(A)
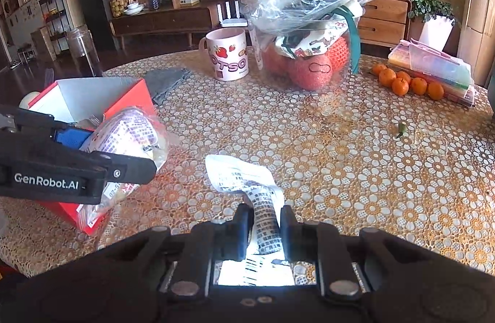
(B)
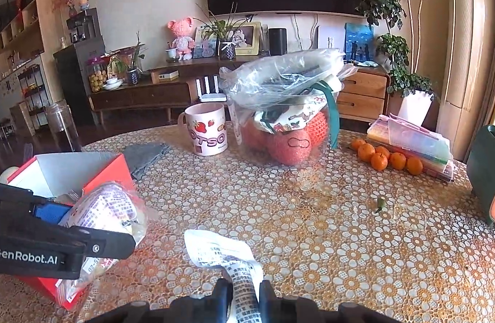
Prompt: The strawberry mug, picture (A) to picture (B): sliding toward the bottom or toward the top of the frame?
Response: toward the bottom

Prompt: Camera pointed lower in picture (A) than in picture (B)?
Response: yes

